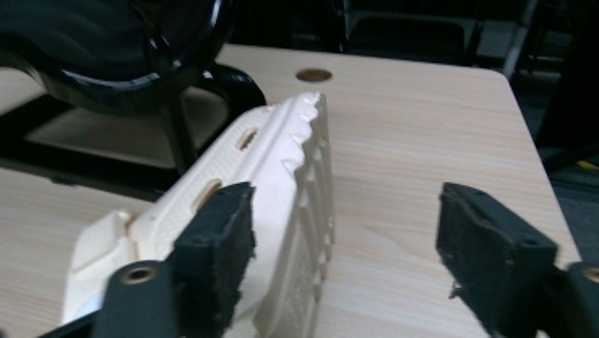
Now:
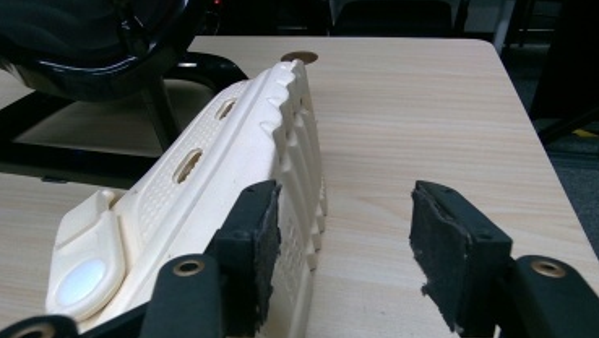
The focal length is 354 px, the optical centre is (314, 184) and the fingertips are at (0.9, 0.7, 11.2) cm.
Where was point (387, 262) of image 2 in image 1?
[390, 296]
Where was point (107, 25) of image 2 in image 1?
[133, 38]
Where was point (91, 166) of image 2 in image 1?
[103, 173]
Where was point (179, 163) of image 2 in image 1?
[198, 192]
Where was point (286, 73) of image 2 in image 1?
[309, 108]
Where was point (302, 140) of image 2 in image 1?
[319, 173]
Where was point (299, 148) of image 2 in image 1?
[315, 182]
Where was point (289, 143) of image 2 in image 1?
[307, 178]
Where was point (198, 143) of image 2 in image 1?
[218, 173]
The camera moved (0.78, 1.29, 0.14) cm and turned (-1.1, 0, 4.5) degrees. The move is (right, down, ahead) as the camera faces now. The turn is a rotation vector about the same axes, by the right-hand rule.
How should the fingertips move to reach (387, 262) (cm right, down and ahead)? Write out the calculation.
In image 1: (390, 296)
Lens distortion: small
Corrected for the turn = (390, 296) rotated by (1.1, 0, -4.5) degrees = (398, 282)
Shift in y = 282 - 262 = 20 px
Pixels from centre = 282 - 184 = 98 px
Depth = (focal length · move down - pixels from centre · move ahead) / shift = (354 · 1.29 - 98 · 0.14) / 20 = (456.66 - 13.72) / 20 = 442.94 / 20 = 22.1 cm
Right of the camera = (x - centre x) · depth / focal length = (387 - 314) · 22.1 / 354 = 4.6 cm
Down from the camera = (y - centre y) · depth / focal length = (262 - 184) · 22.1 / 354 = 4.9 cm
Offset = (right, down, depth) - fingertips = (4.6, 4.9, 22.1) - (0.9, 0.7, 11.2) = (3.7, 4.2, 10.9) cm
Between the fingers? no
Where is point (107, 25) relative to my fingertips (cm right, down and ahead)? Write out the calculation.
In image 1: (133, 38)
Lens distortion: small
Corrected for the turn = (133, 38) rotated by (1.1, 0, -4.5) degrees = (120, 45)
Shift in y = 45 - 25 = 20 px
Pixels from centre = 45 - 184 = -139 px
Depth = (focal length · move down - pixels from centre · move ahead) / shift = (354 · 1.29 - (-139) · 0.14) / 20 = (456.66 - (-19.46)) / 20 = 476.12 / 20 = 23.8 cm
Right of the camera ≈ -14.0 cm
Down from the camera ≈ -10.9 cm
Offset = (right, down, depth) - fingertips = (-14.0, -10.9, 23.8) - (0.9, 0.7, 11.2) = (-14.9, -11.6, 12.6) cm
Between the fingers? no
